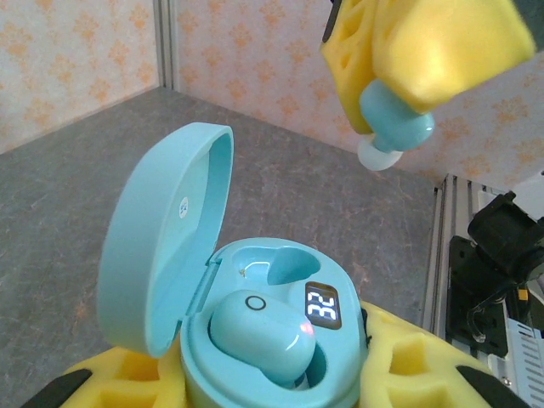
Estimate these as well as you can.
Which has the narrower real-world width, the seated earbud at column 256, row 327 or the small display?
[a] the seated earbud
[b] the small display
[b]
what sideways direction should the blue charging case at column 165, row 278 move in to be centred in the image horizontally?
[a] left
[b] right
[b]
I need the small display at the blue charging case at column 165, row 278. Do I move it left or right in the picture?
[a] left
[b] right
[a]
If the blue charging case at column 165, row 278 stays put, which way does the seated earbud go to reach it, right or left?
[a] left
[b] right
[a]
